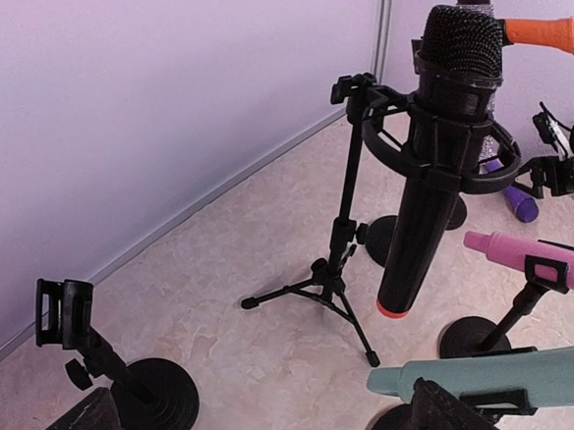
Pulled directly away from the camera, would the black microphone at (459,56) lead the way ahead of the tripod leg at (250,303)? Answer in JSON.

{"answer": "no"}

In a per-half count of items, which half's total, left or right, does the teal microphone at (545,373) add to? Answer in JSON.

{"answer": "right"}

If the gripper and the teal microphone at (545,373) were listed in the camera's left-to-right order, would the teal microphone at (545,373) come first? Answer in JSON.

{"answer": "no"}

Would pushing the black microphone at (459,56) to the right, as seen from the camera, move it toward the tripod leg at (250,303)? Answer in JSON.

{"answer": "no"}

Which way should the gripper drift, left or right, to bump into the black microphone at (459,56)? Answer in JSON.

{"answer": "right"}

